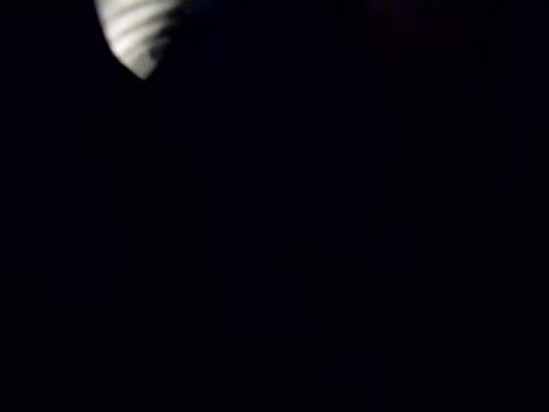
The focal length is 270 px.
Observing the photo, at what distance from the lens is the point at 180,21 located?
6.0 centimetres
